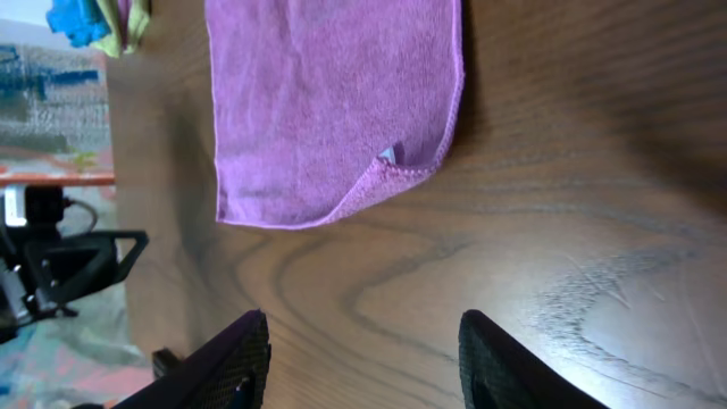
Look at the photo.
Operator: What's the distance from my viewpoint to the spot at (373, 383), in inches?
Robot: around 9.3 inches
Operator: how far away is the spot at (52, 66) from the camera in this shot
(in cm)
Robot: around 102.8 centimetres
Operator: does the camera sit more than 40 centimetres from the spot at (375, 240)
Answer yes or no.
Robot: no
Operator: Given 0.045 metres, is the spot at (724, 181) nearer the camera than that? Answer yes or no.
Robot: no
